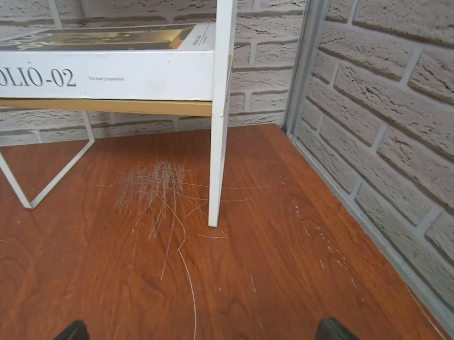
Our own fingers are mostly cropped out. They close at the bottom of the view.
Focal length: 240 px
What do the fingertips have to move, sideways, up/down and forward/back, to reach the book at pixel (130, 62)? In cm, please. Answer: 7.4 to the left / 9.6 up / 19.5 forward
